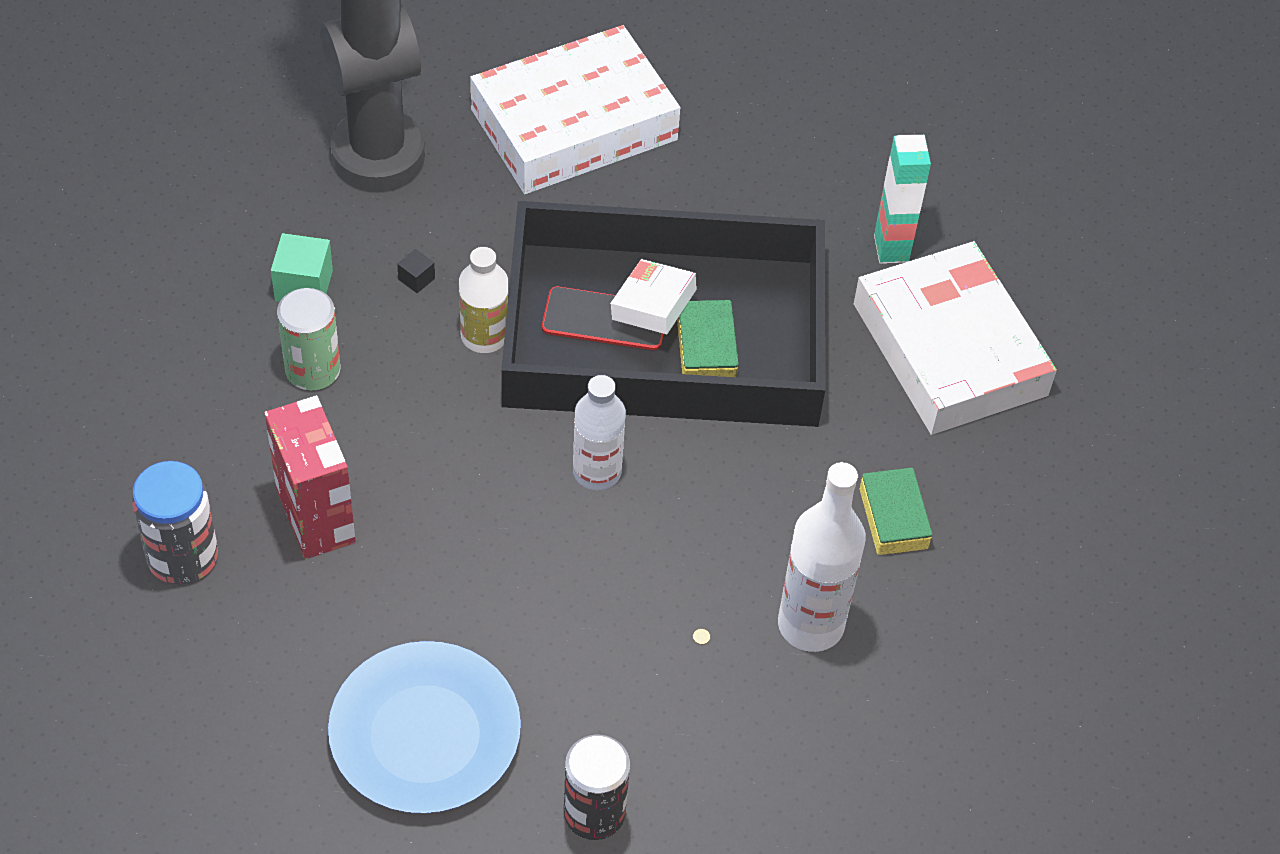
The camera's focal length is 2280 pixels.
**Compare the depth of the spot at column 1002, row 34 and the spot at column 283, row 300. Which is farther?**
The spot at column 1002, row 34

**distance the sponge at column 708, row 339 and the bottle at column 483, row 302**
Roughly 0.9 ft

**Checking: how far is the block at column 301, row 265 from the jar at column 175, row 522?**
Roughly 1.4 ft

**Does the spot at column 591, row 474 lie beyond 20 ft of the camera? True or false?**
False

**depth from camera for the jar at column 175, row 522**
Roughly 8.1 ft

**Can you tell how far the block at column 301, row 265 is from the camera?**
Roughly 9.1 ft

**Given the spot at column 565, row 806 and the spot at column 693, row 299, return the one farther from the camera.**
The spot at column 693, row 299

